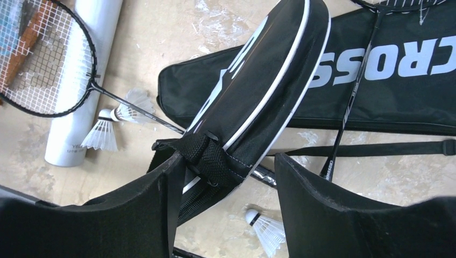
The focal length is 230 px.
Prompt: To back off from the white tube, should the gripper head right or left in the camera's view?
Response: right

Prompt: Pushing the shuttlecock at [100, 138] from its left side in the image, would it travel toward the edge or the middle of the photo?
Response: the middle

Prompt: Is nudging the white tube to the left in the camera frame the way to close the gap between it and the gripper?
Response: no

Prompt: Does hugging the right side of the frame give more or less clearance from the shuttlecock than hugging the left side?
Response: more

